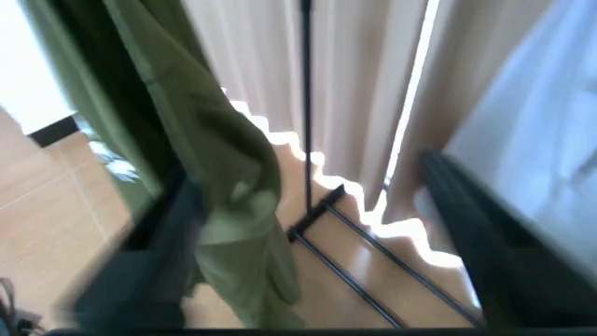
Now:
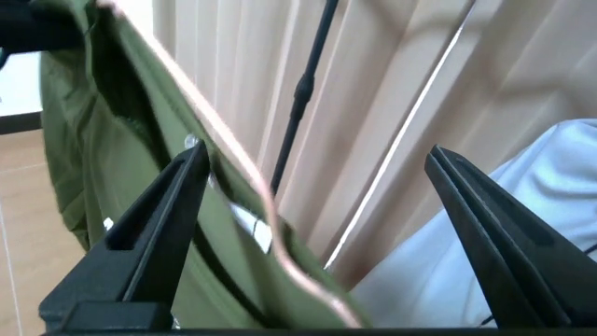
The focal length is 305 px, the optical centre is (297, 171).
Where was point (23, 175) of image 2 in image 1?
[93, 169]
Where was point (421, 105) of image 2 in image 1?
out of view
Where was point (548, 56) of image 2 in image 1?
out of view
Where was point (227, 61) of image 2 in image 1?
out of view
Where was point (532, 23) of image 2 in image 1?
out of view
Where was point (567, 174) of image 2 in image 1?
out of view
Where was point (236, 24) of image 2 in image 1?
out of view
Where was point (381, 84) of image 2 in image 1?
out of view
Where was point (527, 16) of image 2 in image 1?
out of view
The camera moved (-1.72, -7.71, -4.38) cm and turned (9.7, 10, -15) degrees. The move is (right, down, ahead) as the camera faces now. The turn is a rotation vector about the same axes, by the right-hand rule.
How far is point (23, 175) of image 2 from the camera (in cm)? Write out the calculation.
Same point in image 1: (93, 169)
Lens distortion: small
With the camera's turn undone = (93, 169) rotated by (-9.7, -10, 15) degrees = (8, 156)
Disparity in y = 156 - 175 = -19 px
Pixels from centre = 156 - 171 = -15 px
Depth = (focal length · move down - pixels from centre · move ahead) / disparity = (305 · (-7.71) - (-15) · (-4.38)) / (-19) = (-2351.55 - 65.7) / (-19) = -2417.25 / (-19) = 127.2 cm
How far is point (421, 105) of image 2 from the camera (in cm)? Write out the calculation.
Same point in image 1: out of view, so can't triangulate
Depth ≈ 56.8 cm
